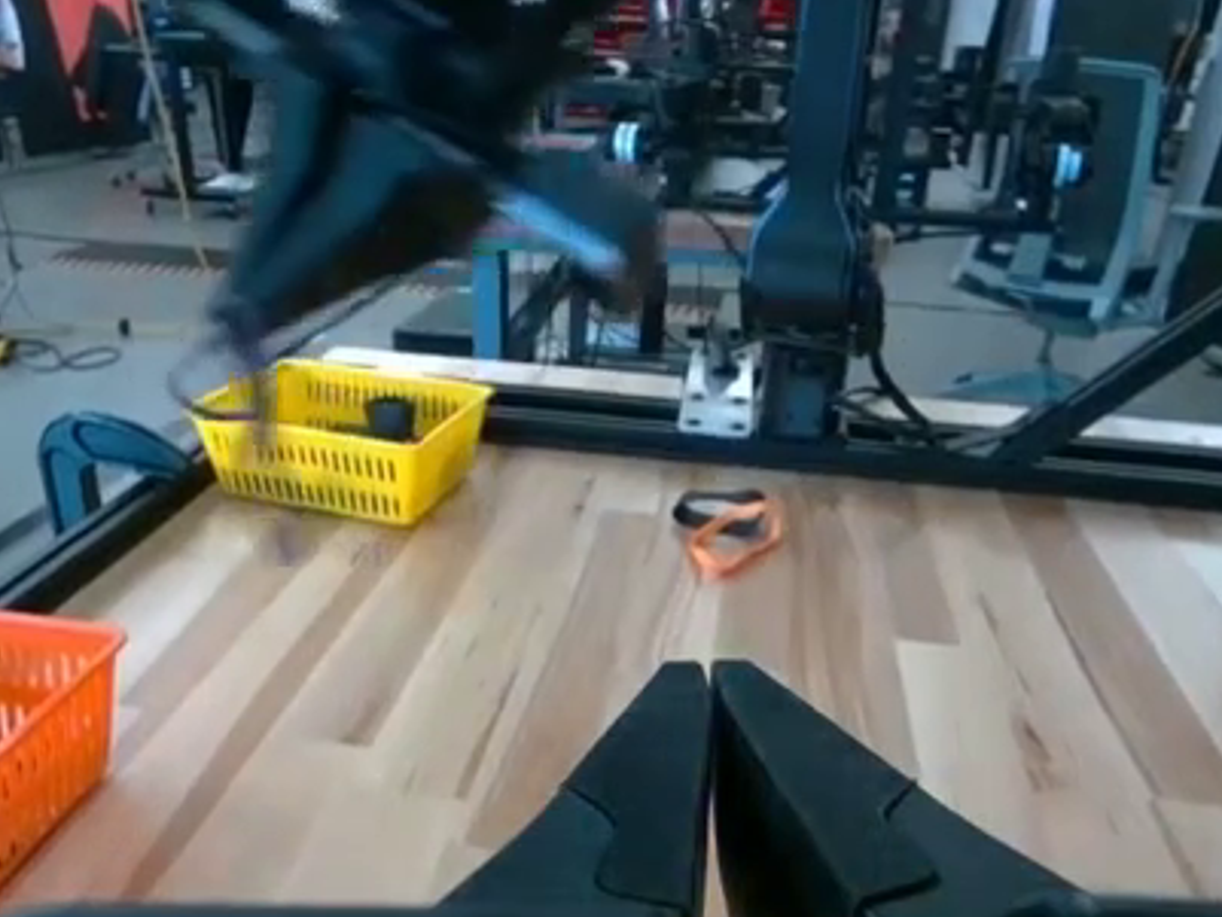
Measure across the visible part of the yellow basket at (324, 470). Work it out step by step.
Actual span ≈ 16.2 cm
Opposite edges: (195, 420), (473, 459)
Span in pixels = √((473 - 195)² + (459 - 420)²) = 281 px
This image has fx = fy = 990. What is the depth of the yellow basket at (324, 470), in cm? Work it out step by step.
Distance from the camera = focal length × actual span / span in pixels = 990 × 16.2 / 281 = 57.1 cm
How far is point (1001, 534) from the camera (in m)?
0.60
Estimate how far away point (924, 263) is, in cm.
372.4
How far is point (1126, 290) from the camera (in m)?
2.97
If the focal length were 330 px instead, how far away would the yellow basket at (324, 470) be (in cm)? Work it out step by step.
Distance from the camera = focal length × actual span / span in pixels = 330 × 16.2 / 281 = 19.0 cm
